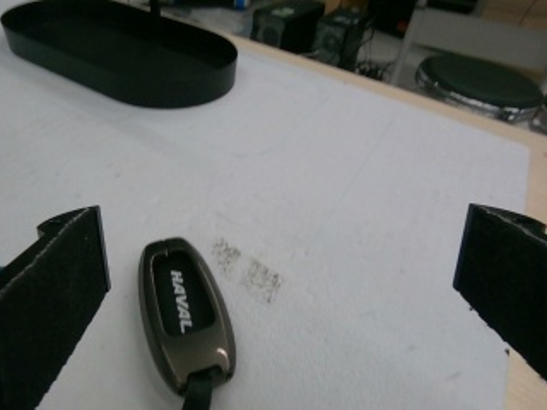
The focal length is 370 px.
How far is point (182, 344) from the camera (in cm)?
17.0
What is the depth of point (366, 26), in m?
1.834
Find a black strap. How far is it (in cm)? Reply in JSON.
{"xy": [199, 388], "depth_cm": 15.7}
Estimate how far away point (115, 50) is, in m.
0.445
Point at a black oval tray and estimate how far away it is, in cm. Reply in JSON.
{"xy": [146, 58], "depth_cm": 43.6}
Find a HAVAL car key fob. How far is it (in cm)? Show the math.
Location: (187, 323)
Opposite edges: (148, 336), (225, 310)
Size in pixels = sqrt((225 - 148)^2 + (336 - 310)^2) = 81 px
Actual size ≈ 3.9 cm
Distance from the camera = focal length * actual size / size in pixels = 370 * 3.9 / 81 = 17.8 cm
